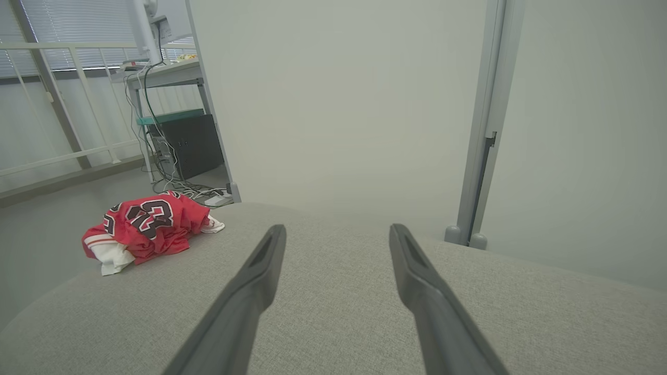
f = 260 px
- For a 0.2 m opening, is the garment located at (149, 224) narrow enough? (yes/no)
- yes
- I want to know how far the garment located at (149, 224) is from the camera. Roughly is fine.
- ~41 cm
